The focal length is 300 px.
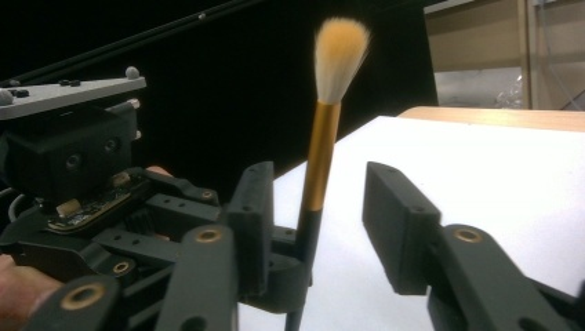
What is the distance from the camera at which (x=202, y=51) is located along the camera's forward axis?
1.106 m

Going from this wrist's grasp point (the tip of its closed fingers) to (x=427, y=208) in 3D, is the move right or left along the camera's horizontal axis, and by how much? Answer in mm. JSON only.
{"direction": "right", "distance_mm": 23}

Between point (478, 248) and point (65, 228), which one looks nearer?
point (478, 248)

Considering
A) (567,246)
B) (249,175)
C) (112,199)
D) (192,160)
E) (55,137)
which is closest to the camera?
(249,175)

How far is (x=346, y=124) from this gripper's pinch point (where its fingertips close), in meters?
1.410

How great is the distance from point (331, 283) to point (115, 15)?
1125 mm

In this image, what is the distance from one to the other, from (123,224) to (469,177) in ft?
1.181

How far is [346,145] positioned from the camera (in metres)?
0.555

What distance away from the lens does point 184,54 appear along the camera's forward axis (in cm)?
108.1

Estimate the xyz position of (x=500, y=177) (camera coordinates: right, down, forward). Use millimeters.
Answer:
(234, 14, 335)

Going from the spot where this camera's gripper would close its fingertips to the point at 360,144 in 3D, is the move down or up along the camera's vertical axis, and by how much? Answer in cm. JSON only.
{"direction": "up", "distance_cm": 4.5}

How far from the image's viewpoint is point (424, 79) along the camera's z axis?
1399mm

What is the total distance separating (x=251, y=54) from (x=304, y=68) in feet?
0.782

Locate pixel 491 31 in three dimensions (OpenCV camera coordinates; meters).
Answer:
(1.010, -0.678, 1.503)

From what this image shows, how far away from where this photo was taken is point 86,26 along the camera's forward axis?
964 mm

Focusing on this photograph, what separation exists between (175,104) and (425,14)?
1500mm

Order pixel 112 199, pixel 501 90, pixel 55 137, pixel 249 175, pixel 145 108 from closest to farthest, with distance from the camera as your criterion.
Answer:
1. pixel 249 175
2. pixel 55 137
3. pixel 112 199
4. pixel 145 108
5. pixel 501 90

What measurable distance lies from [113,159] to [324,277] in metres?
0.226

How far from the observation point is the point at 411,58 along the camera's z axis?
1.373 metres

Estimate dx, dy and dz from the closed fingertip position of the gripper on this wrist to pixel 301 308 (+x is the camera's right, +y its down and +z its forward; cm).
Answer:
(-0.5, 5.2, 0.9)

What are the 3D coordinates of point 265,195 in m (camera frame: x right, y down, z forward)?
(-0.007, 0.008, 0.079)

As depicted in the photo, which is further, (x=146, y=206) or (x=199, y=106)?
(x=199, y=106)

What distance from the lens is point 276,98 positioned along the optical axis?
1257 mm

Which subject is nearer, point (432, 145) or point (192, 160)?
point (432, 145)

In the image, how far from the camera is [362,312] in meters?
0.254

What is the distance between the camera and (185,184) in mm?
169

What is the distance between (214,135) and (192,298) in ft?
3.821
